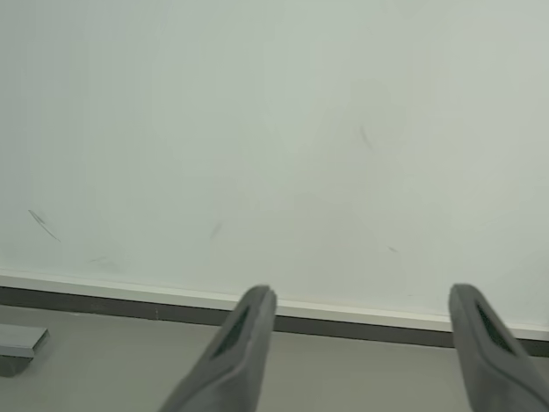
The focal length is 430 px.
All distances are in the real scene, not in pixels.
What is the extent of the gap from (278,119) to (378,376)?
43.8cm

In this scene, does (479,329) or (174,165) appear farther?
(174,165)

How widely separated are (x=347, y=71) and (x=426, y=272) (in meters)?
0.34

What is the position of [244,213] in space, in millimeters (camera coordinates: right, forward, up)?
(-43, 664, -13)

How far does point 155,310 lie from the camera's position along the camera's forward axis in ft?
2.51

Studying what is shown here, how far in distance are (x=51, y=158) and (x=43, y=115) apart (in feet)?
0.20

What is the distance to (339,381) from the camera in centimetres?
66.5

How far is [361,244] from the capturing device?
2.169 feet

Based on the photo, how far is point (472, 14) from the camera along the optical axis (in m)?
0.50

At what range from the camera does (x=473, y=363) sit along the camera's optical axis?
79 mm

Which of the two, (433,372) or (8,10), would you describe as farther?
(433,372)

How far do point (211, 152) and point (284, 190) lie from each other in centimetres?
11.1

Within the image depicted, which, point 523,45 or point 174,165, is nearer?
point 523,45

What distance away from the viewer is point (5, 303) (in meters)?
0.78

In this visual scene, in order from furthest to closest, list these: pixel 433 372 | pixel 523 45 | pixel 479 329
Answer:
pixel 433 372, pixel 523 45, pixel 479 329

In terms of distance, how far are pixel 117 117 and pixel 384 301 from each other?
48.5 cm

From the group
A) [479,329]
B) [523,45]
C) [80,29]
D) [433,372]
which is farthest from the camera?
[433,372]

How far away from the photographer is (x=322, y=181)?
2.042 feet

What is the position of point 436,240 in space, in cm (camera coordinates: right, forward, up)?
(25.1, 64.0, -5.1)

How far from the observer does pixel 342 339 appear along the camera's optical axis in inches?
29.45

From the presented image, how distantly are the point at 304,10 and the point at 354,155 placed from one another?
0.19m

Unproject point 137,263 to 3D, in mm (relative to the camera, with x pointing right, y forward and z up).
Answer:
(-218, 732, -95)

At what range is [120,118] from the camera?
2.054 ft
